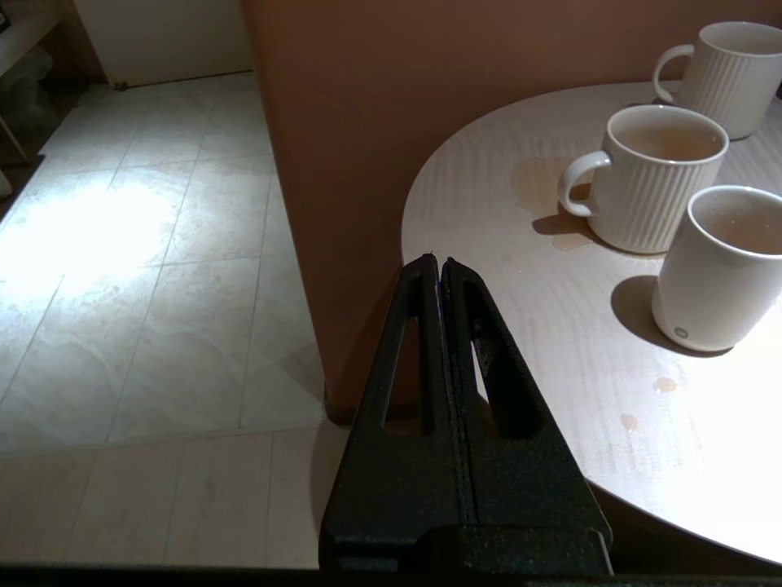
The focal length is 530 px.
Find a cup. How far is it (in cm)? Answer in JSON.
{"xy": [731, 268], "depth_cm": 32.4}
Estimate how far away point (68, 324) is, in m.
1.38
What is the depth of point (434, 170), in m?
0.56
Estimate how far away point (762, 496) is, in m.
0.30
